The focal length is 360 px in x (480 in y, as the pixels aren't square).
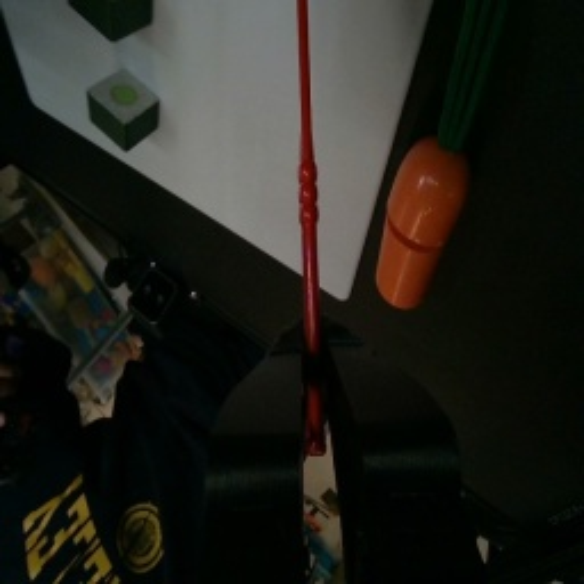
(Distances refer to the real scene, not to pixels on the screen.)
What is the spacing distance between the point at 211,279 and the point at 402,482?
337 millimetres

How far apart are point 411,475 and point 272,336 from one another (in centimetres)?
31.0

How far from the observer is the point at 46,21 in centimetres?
32.4

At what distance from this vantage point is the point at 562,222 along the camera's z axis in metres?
0.183

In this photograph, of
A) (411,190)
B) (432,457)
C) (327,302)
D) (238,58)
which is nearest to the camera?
(432,457)

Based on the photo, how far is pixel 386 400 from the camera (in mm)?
82

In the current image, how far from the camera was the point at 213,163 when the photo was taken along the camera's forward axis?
0.295 metres

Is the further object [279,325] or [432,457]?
[279,325]

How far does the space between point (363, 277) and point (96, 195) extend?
34.5cm

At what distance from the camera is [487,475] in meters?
0.307

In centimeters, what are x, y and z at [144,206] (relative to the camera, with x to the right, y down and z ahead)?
(-16.2, -7.0, 38.5)

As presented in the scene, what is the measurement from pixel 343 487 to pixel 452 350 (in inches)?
7.33

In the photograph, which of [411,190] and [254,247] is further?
[254,247]

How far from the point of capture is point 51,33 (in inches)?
12.91

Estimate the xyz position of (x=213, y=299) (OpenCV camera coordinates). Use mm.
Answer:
(-92, 6, 406)

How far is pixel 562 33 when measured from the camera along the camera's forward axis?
0.490ft

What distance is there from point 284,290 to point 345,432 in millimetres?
240

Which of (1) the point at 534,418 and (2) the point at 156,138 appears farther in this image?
(2) the point at 156,138

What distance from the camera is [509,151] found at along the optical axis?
18.0 centimetres

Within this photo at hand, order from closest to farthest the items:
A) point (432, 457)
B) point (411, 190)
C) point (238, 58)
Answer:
1. point (432, 457)
2. point (411, 190)
3. point (238, 58)

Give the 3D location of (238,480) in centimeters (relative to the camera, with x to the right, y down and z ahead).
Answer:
(-1.1, 2.8, 7.0)

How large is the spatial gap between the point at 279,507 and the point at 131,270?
42.8 cm

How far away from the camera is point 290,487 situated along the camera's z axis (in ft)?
0.229
